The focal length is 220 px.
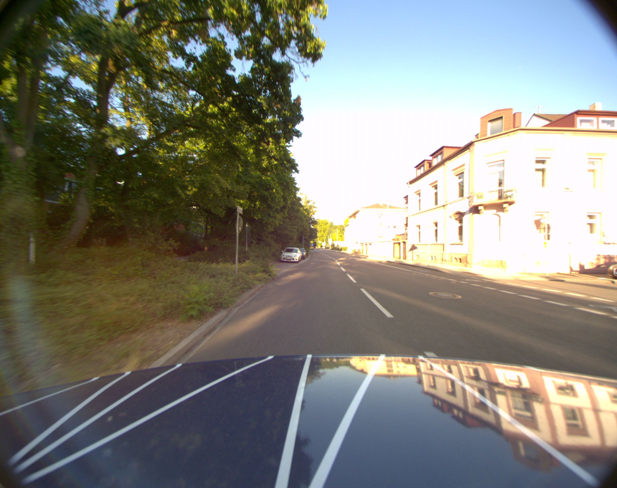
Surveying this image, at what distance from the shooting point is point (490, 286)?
9712mm

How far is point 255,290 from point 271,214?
738 cm

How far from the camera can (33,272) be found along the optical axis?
5.23 metres

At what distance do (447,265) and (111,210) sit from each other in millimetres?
22031

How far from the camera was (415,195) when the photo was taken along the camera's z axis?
25.2 meters

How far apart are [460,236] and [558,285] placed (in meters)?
7.61

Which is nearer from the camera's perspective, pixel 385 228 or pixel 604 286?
pixel 604 286

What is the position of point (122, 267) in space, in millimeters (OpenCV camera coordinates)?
(-5429, 623, 6289)

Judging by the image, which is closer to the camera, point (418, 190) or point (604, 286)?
point (604, 286)

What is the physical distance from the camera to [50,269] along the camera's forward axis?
5175mm

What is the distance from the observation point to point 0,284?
3.75 m

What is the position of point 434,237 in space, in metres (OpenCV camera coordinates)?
(12.39, -0.86, 21.59)

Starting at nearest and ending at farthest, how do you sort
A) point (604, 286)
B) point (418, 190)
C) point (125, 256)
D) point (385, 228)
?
point (125, 256), point (604, 286), point (418, 190), point (385, 228)

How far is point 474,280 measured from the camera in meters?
11.9

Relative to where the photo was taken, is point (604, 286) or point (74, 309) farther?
point (604, 286)

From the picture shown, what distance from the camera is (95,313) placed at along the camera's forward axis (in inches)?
142

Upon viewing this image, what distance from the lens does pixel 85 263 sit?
19.9 ft

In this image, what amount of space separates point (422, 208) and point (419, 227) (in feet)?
8.27

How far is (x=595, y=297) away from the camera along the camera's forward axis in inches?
303

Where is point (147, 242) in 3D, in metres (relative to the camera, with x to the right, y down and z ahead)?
(-5.38, -0.14, 7.18)

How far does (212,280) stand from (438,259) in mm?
20105

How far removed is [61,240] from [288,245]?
2276cm

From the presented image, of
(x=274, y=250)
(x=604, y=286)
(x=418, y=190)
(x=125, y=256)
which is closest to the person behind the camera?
(x=125, y=256)
